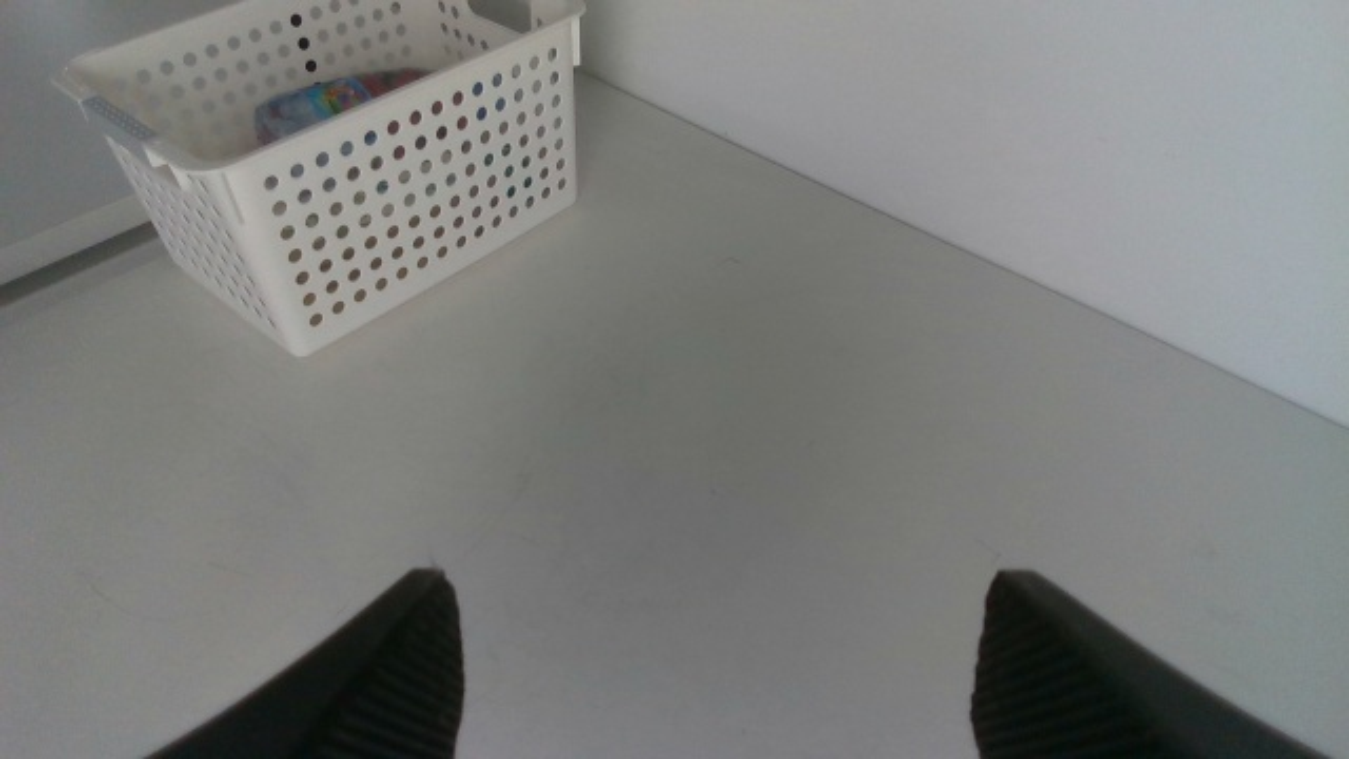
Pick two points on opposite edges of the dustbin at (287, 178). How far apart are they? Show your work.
Real size: about 28.0 cm
Endpoints: (127, 178), (576, 178)
Size in pixels = 576 - 127 = 449 px
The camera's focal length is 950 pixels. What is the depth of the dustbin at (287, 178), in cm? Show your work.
Distance from the camera = focal length * real size / size in pixels = 950 * 28.0 / 449 = 59.2 cm
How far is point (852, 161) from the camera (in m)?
0.690
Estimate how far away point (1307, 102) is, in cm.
45.7
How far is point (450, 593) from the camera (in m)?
0.113
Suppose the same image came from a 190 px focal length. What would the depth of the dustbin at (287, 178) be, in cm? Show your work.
Distance from the camera = focal length * real size / size in pixels = 190 * 28.0 / 449 = 11.8 cm
